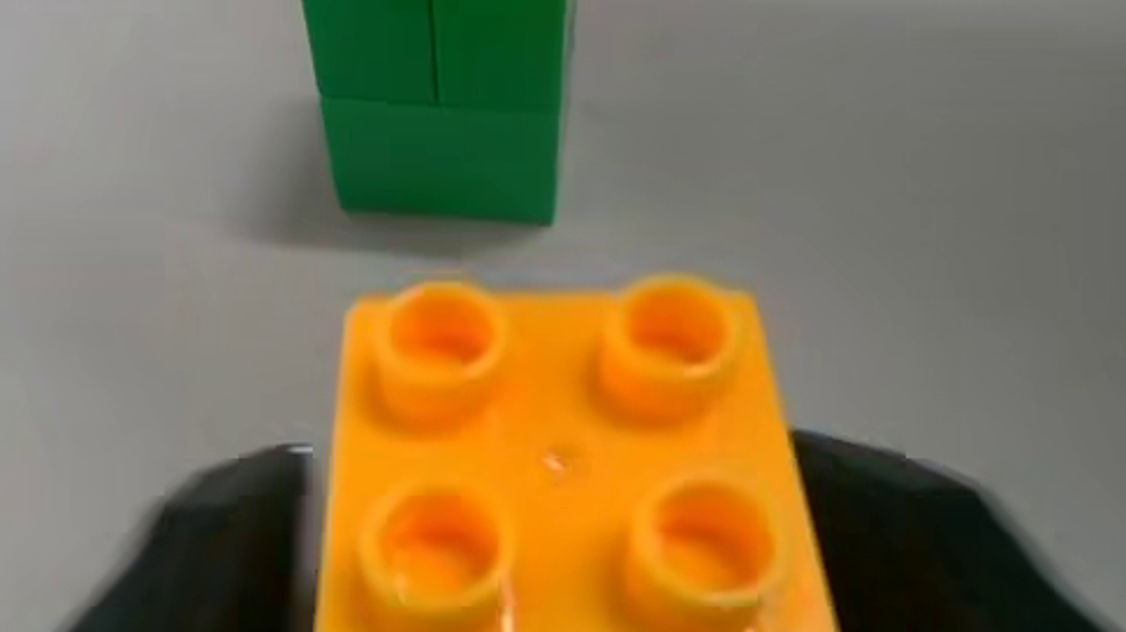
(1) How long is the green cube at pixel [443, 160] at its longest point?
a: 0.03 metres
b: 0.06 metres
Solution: a
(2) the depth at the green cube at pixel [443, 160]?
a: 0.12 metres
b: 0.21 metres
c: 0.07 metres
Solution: a
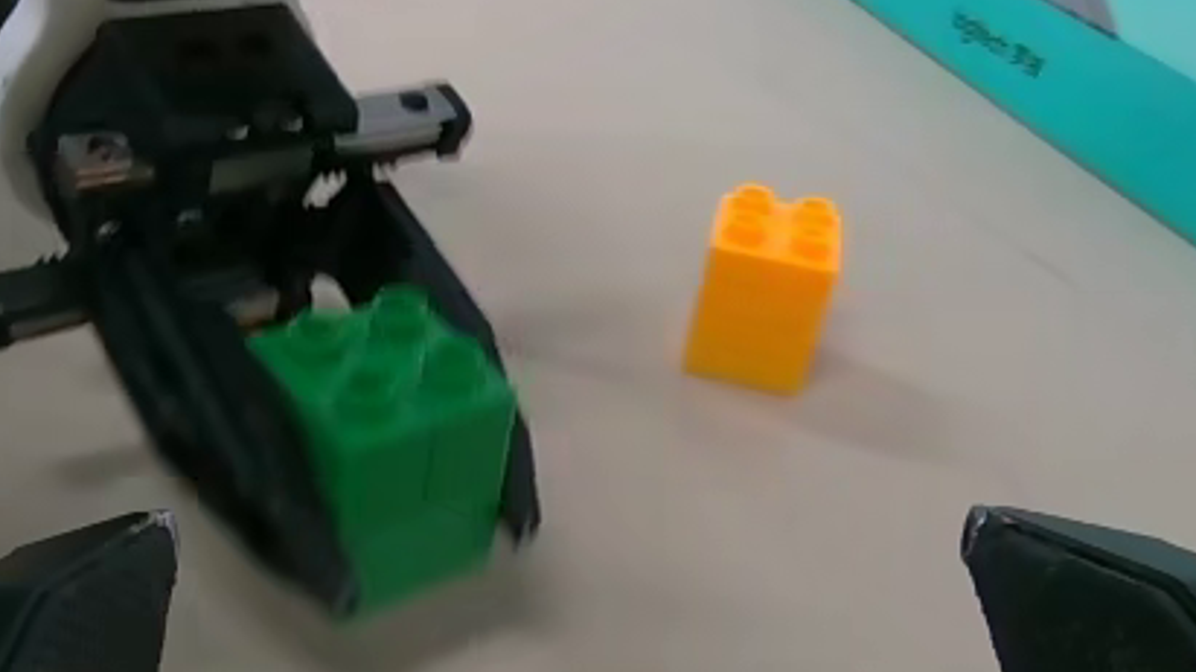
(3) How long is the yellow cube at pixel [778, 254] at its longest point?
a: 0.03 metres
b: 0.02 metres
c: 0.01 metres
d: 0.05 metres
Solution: d
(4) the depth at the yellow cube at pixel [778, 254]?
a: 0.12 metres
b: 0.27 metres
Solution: b
